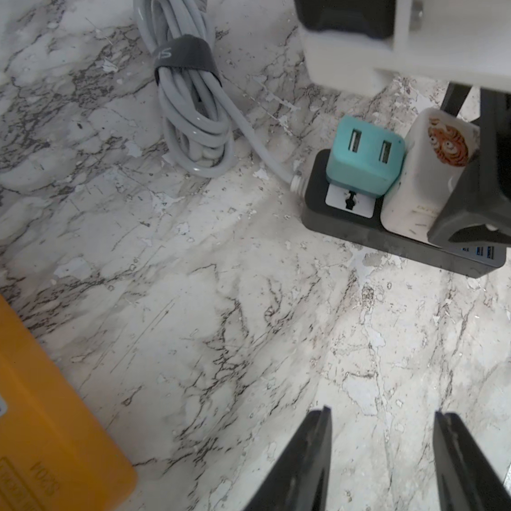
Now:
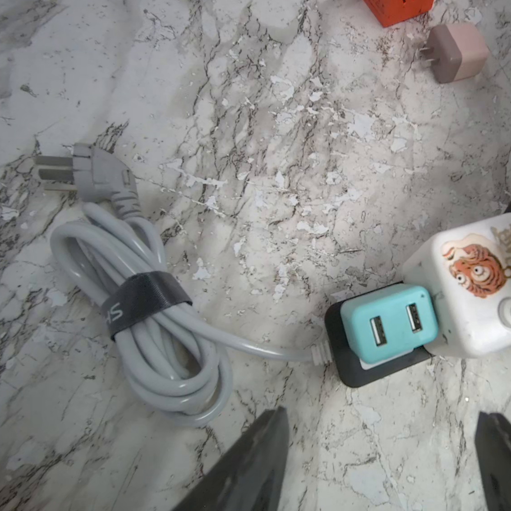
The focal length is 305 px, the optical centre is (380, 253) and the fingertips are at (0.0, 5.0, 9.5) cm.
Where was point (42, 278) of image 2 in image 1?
[124, 129]
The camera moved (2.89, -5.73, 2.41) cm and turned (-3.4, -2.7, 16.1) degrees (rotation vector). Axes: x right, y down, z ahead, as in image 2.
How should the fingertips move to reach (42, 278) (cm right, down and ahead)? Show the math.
In image 1: (124, 129)
Lens distortion: small, but non-square pixels can throw off triangulation
Depth ≈ 19.4 cm
Right of the camera ≈ -21.7 cm
Down from the camera ≈ 1.5 cm
From the fingertips = (right, down, depth) - fingertips = (-21.7, 1.5, 19.4) - (0.0, 5.0, 9.5) = (-21.7, -3.5, 9.9) cm
Between the fingers? no
